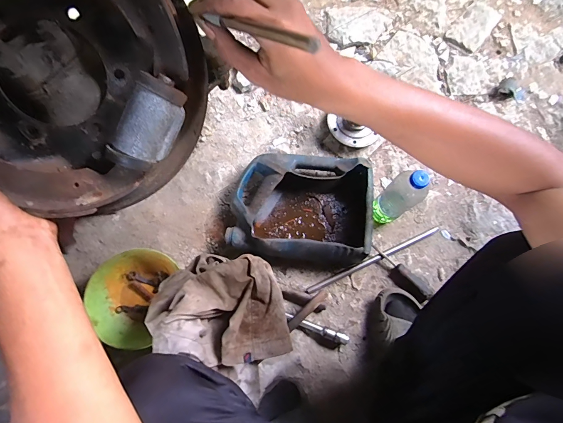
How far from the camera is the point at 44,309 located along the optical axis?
25.9 centimetres

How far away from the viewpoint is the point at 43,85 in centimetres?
30.3

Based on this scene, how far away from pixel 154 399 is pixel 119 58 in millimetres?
319

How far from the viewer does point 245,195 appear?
0.777m

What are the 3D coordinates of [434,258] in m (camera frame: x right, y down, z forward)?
(0.346, 0.106, 0.718)

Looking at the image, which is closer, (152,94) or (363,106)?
(152,94)

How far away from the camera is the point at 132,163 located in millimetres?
303

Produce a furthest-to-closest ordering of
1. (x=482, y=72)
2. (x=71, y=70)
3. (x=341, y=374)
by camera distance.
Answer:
1. (x=482, y=72)
2. (x=341, y=374)
3. (x=71, y=70)

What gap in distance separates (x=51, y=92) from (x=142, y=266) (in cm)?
47.2

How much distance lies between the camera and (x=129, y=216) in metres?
0.749

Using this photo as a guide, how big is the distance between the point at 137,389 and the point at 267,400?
38.7 centimetres

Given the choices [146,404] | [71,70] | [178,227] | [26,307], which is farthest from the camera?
[178,227]

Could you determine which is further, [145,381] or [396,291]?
[396,291]

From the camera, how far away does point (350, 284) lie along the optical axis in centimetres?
71.0

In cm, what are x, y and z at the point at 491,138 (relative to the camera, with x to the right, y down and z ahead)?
(20.1, -7.0, 30.5)

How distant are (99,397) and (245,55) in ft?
1.019

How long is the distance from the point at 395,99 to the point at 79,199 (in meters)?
0.323

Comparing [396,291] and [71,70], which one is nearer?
[71,70]

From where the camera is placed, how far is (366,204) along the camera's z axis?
67.5cm

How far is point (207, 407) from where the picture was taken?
0.314 m

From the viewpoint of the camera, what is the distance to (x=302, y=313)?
661 mm

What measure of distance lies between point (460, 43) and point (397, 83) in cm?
76.6

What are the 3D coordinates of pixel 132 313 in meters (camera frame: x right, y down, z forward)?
(-0.322, 0.220, 0.688)
